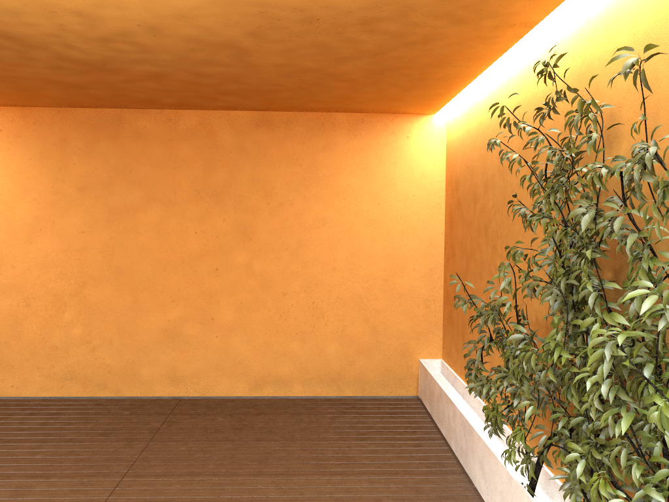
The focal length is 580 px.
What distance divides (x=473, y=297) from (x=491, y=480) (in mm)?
1229

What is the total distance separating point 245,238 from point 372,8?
3.39 metres

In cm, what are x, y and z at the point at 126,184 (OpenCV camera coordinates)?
(-216, -69, 600)

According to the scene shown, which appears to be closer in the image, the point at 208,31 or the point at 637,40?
the point at 637,40

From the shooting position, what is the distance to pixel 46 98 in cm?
550

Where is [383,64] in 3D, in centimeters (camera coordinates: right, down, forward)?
(36, -135, 420)

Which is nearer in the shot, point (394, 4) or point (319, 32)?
point (394, 4)

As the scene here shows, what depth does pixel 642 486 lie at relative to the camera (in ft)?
8.10

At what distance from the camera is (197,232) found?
606cm

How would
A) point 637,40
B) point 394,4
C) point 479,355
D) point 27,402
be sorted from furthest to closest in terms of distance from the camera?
point 27,402, point 479,355, point 394,4, point 637,40

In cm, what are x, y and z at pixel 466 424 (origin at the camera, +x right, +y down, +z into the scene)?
(98, 130, 433)

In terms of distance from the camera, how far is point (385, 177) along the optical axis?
6.11 meters

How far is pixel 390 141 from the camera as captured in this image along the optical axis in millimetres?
6092

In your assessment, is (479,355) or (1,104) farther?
(1,104)

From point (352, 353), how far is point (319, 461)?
1.83 metres

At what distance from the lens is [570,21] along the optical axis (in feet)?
10.5

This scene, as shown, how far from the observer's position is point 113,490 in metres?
3.95

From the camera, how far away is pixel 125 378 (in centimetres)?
610

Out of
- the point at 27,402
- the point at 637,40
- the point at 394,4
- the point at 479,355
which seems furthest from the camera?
the point at 27,402

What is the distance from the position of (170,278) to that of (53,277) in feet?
3.94

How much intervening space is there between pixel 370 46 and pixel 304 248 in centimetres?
273

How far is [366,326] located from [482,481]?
248cm

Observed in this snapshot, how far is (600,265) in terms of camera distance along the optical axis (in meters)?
2.84
